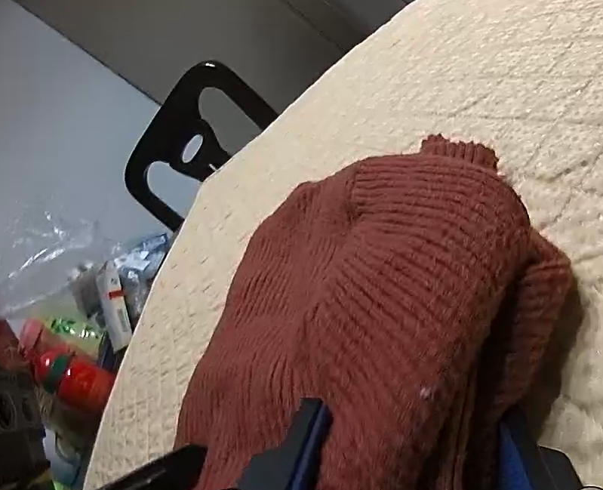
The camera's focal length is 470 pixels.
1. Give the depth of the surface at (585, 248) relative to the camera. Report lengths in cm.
The depth is 11.6 centimeters.
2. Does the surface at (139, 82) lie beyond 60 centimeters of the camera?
Yes
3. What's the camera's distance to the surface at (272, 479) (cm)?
That's 8.6 centimeters.
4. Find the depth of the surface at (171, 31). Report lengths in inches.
About 44.1 inches from the camera.
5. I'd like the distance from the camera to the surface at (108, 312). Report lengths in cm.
The depth is 67.9 centimeters.
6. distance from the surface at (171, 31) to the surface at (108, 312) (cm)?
It comes to 79.5 centimeters.
